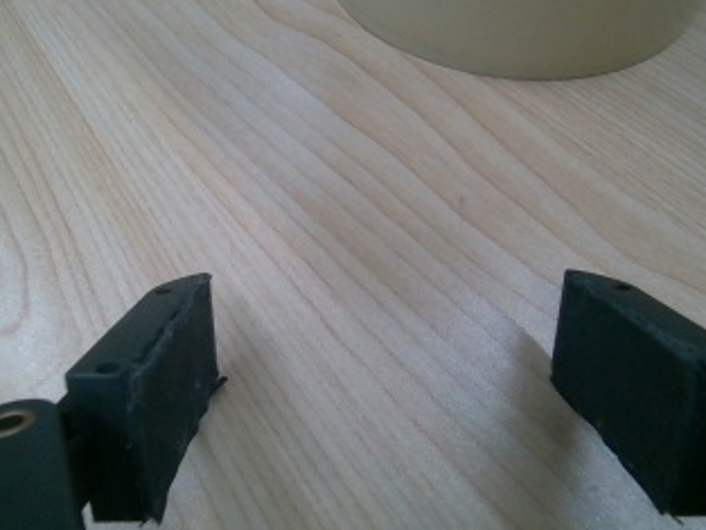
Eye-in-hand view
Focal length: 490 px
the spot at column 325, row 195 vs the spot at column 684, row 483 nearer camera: The spot at column 684, row 483.
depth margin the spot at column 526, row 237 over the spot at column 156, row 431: 5.7 centimetres.
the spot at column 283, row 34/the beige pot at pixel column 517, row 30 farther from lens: The spot at column 283, row 34.
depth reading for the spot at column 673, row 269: 11.7 centimetres.
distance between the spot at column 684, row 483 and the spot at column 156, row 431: 6.7 centimetres.
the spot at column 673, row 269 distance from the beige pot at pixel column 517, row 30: 7.7 centimetres.
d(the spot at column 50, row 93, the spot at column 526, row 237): 14.4 centimetres.
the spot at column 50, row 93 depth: 14.6 centimetres.
